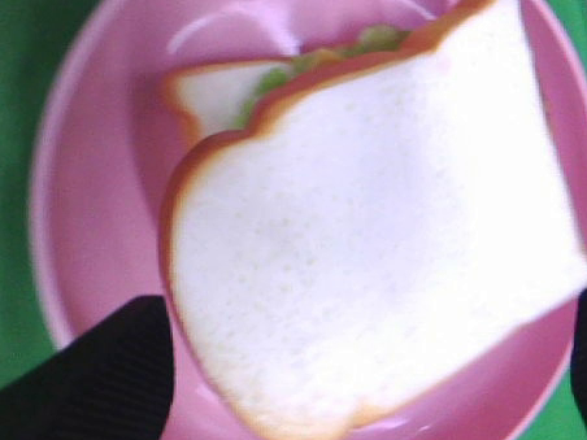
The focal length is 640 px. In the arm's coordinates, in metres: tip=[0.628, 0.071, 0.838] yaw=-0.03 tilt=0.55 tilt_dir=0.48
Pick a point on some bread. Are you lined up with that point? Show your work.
Bread: at (361, 239)
Spot straight below the gripper: (270, 269)
Offset right in the picture ≈ 0.027 m
Offset up in the picture ≈ 0.006 m
Picture right, in the arm's axes = (cos(yaw), sin(yaw)) = (cos(-0.03), sin(-0.03)) = (1.000, -0.030)
Picture up, in the arm's axes = (-sin(yaw), cos(yaw)) = (0.030, 1.000)
Move = offset right × picture right + offset up × picture up = 0.027 × (1.000, -0.030) + 0.006 × (0.030, 1.000) = (0.027, 0.005) m
Goal = tip + move = (0.628, 0.071) + (0.027, 0.005) = (0.655, 0.076) m
Distance to move = √(0.027² + 0.005²) = 0.027 m
Lined up (within 0.02 m)? 0.027 ≥ 0.02, so no
